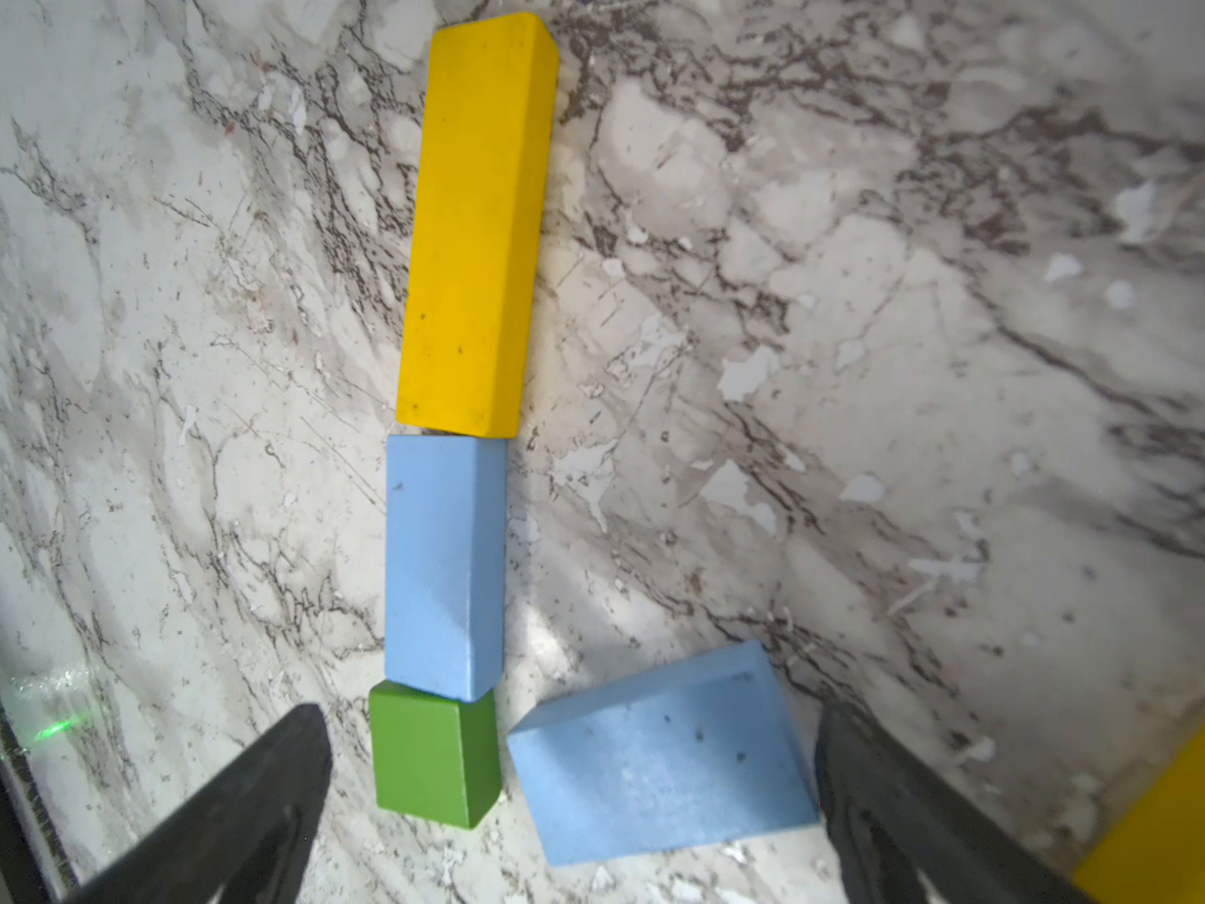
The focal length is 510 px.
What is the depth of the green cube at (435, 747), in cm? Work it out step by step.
Physical size ≈ 3.1 cm
Edges: (435, 695), (435, 822)
Apparent size = 822 - 695 = 127 px
Distance = focal length * physical size / apparent size = 510 * 3.1 / 127 = 12.4 cm
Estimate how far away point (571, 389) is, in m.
0.13
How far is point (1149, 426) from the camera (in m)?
0.08
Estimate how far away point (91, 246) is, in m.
0.22
